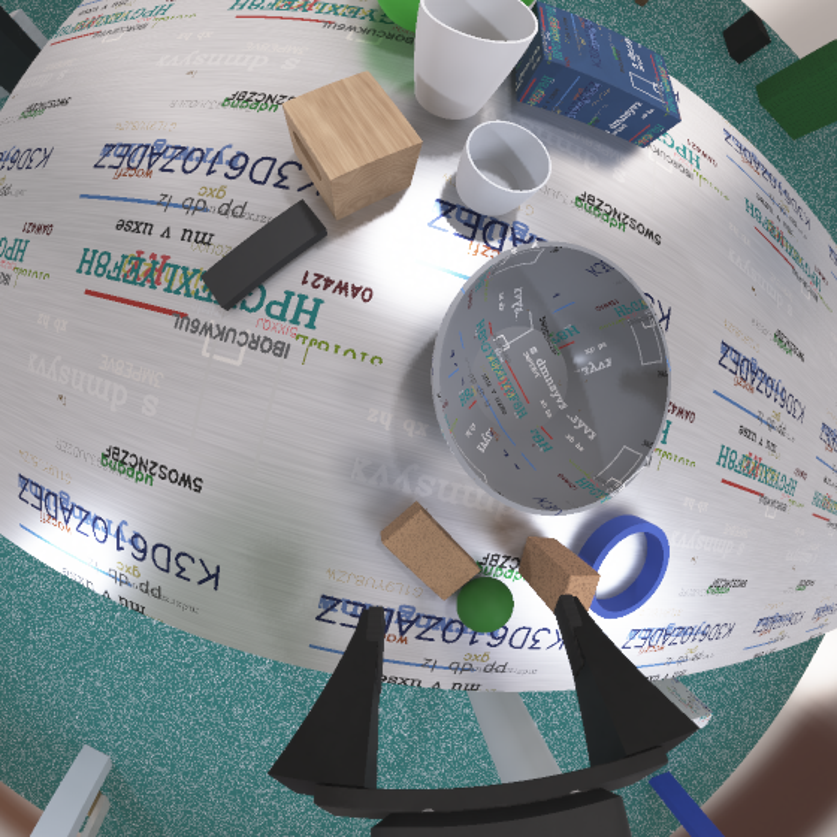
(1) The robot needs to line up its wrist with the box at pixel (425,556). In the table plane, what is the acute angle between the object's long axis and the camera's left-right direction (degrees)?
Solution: 49 deg
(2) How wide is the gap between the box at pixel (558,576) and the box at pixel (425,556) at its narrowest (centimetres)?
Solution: 4.0 centimetres
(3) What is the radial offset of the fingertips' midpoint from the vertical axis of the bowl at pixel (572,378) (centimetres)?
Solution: 11.0 centimetres
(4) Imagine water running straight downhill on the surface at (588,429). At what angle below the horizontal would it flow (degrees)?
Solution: 55 deg
